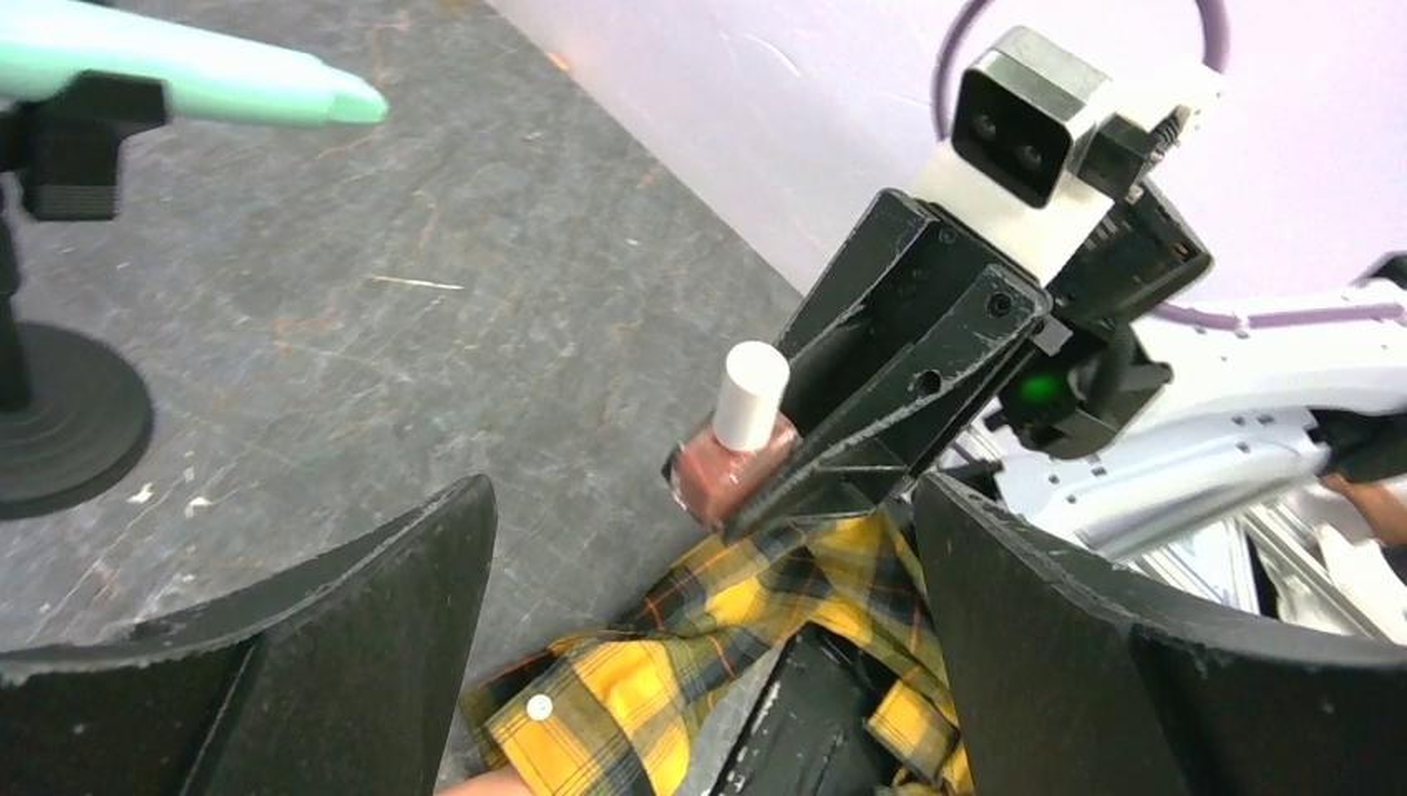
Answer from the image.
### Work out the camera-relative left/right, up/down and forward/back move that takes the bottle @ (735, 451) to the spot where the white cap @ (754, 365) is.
Right by 0.4 centimetres / up by 2.3 centimetres / back by 2.1 centimetres.

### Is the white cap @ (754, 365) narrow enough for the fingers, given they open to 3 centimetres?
Yes.

